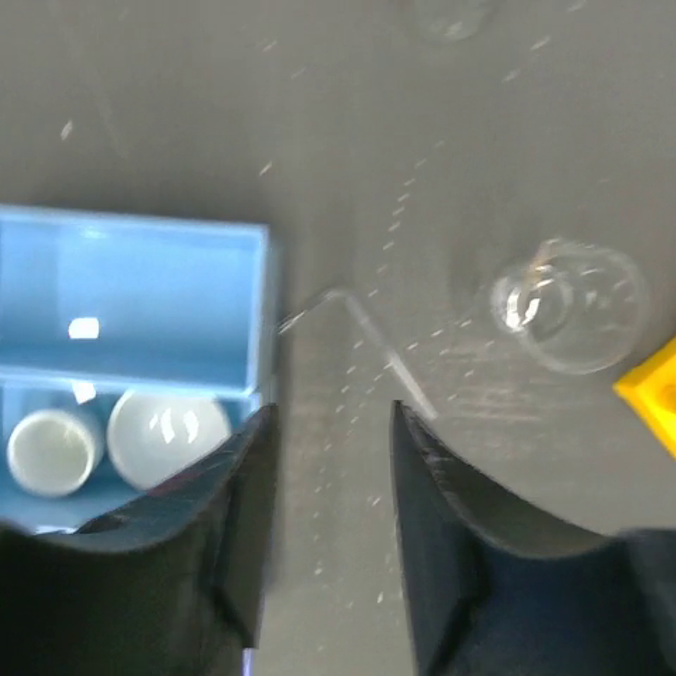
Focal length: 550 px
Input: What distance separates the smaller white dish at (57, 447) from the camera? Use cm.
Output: 29 cm
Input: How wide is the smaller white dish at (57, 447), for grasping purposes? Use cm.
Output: 5 cm
